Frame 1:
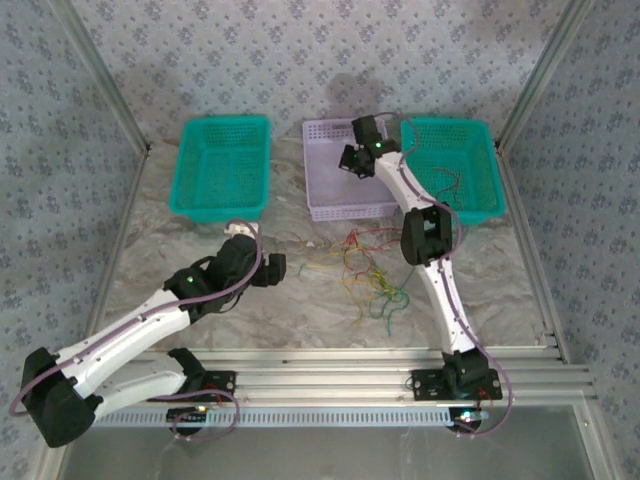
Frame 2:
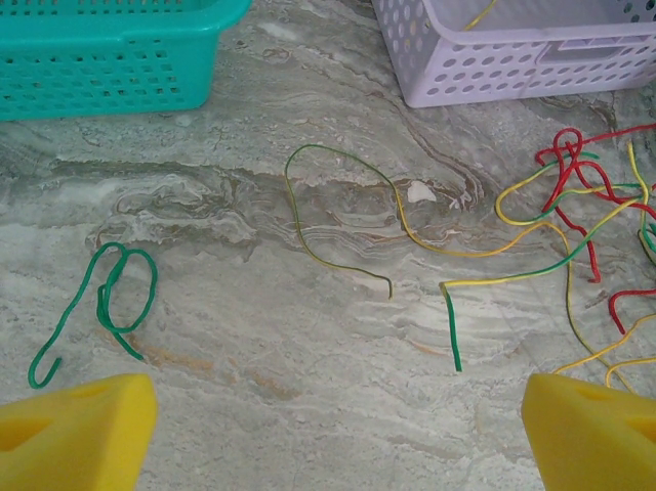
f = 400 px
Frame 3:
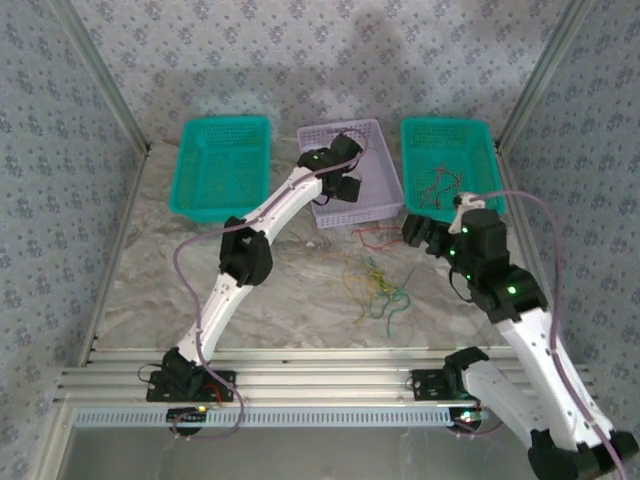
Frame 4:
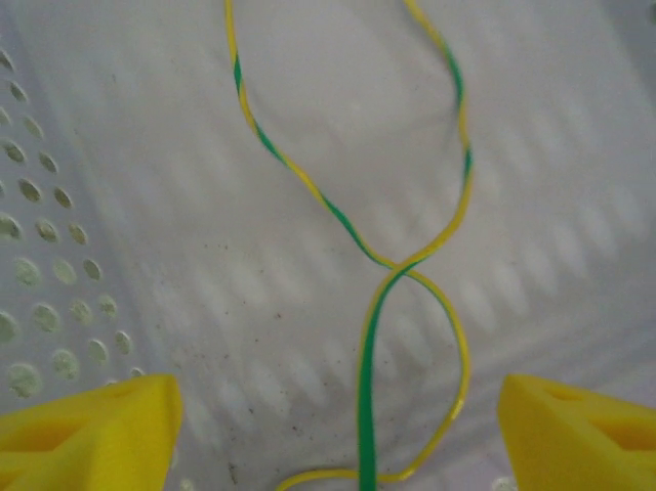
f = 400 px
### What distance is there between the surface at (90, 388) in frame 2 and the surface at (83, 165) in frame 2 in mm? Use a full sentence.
Taking depth into account, the surface at (90, 388) in frame 2 and the surface at (83, 165) in frame 2 are 233 millimetres apart.

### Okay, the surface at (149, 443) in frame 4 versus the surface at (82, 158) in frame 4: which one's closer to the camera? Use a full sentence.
Of the surface at (149, 443) in frame 4 and the surface at (82, 158) in frame 4, nearest the camera position is the surface at (149, 443) in frame 4.

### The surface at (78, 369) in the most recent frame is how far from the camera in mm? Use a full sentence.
The surface at (78, 369) in the most recent frame sits 121 millimetres from the camera.

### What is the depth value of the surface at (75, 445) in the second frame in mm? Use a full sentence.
The camera sees the surface at (75, 445) in the second frame at a depth of 68 millimetres.

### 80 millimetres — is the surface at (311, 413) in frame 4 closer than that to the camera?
No

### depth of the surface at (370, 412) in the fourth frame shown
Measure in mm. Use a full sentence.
Looking through the camera, the surface at (370, 412) in the fourth frame shown is about 163 millimetres away.

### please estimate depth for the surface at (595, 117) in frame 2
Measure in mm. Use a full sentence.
In camera coordinates, the surface at (595, 117) in frame 2 has a depth of 347 millimetres.

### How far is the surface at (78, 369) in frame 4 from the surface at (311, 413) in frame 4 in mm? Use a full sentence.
From the surface at (78, 369) in frame 4 to the surface at (311, 413) in frame 4 it is 86 millimetres.

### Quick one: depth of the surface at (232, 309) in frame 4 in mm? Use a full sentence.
The estimated depth of the surface at (232, 309) in frame 4 from the camera is 165 millimetres.

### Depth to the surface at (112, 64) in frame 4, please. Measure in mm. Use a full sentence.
In camera coordinates, the surface at (112, 64) in frame 4 has a depth of 170 millimetres.

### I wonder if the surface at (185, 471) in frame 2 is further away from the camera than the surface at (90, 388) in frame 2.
Yes

